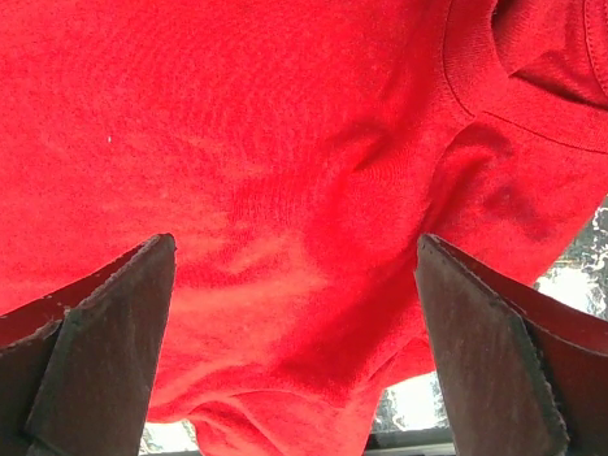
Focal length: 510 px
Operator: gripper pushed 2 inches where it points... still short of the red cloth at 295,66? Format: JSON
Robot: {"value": true}
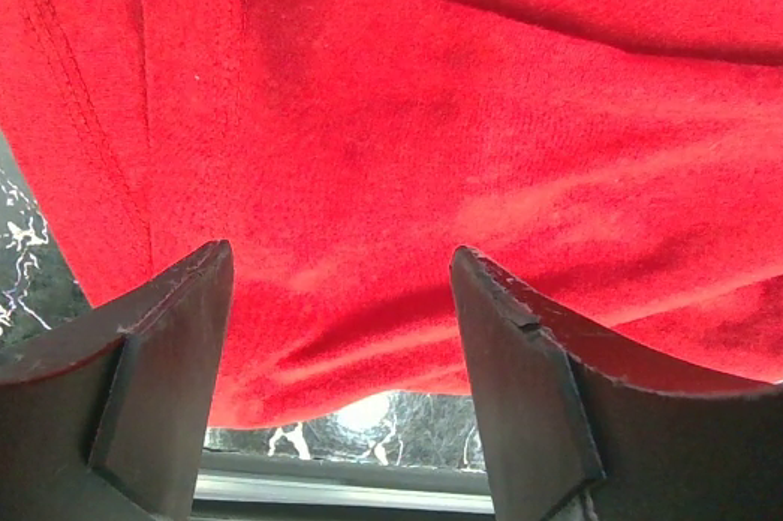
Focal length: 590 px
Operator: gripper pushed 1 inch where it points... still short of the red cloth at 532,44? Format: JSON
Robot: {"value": true}
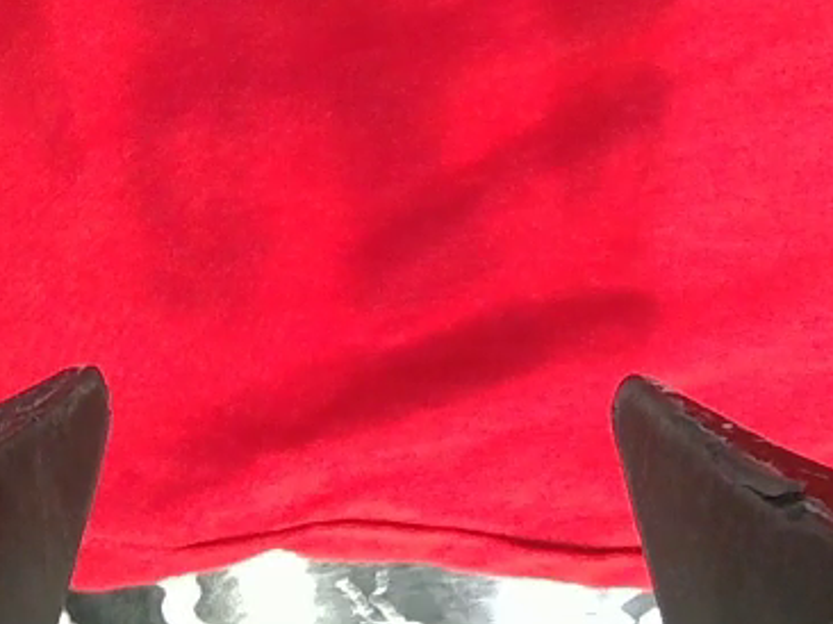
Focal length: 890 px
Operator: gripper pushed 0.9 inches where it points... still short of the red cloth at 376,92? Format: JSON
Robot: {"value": true}
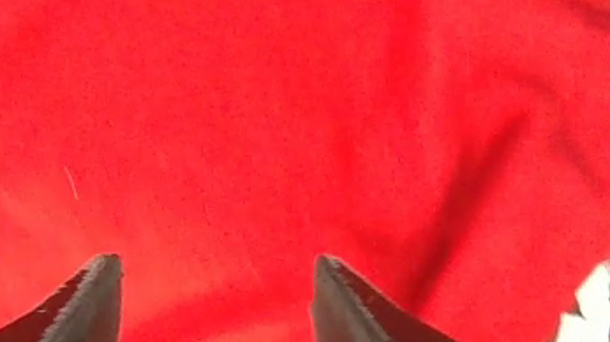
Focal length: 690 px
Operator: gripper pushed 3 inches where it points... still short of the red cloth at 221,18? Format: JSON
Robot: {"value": true}
